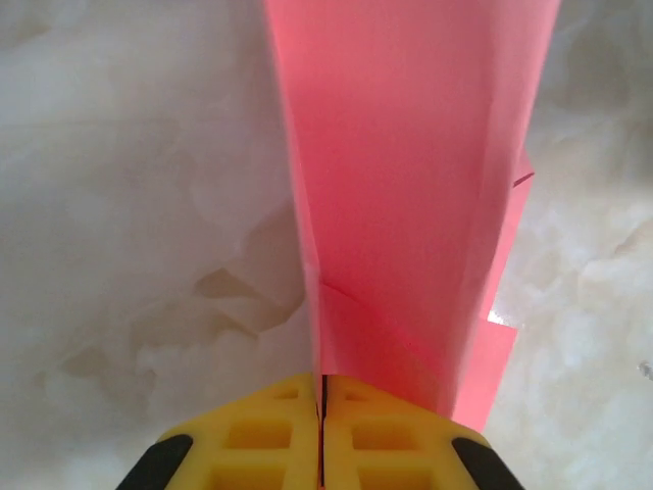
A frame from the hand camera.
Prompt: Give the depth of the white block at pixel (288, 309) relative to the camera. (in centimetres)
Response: not in this picture

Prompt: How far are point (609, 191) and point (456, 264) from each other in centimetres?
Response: approximately 5.5 centimetres

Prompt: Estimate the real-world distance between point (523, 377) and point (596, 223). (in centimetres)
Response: approximately 5.2 centimetres

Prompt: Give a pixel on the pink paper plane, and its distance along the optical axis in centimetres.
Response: (408, 204), 10.9 centimetres

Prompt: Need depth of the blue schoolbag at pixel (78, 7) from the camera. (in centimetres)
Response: can't see any blue schoolbag

